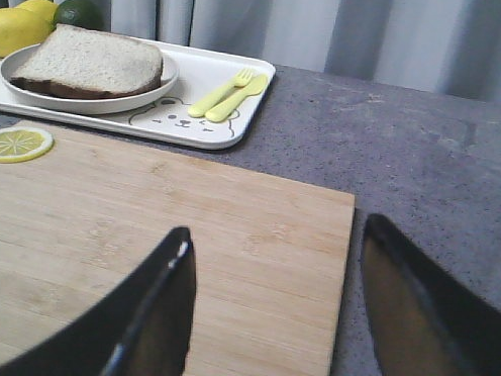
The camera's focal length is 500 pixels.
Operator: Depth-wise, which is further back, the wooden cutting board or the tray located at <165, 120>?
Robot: The tray
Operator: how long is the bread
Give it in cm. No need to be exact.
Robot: 14 cm
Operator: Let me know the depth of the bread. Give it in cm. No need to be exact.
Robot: 54 cm
